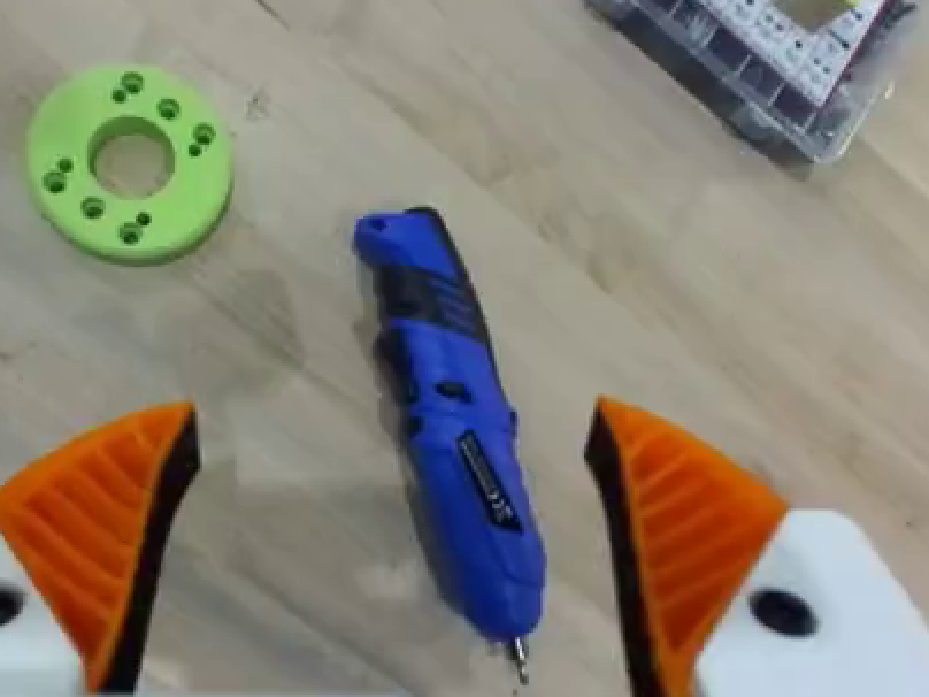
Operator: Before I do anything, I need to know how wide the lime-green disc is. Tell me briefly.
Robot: About 88 mm.
